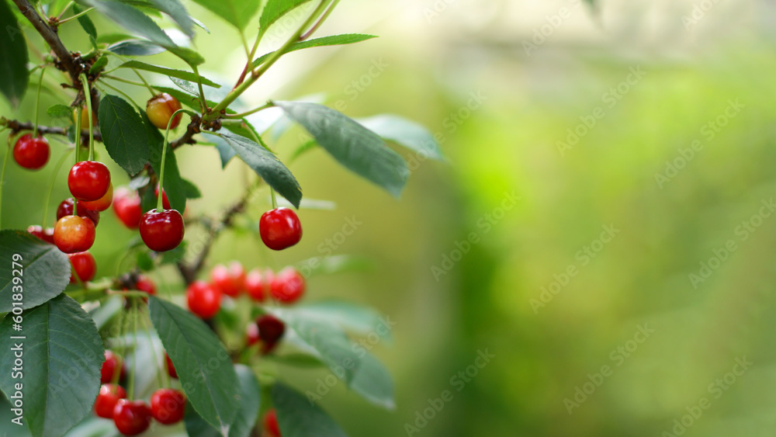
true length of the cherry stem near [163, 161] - 1.6 inches
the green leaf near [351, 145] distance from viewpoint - 10.1 inches
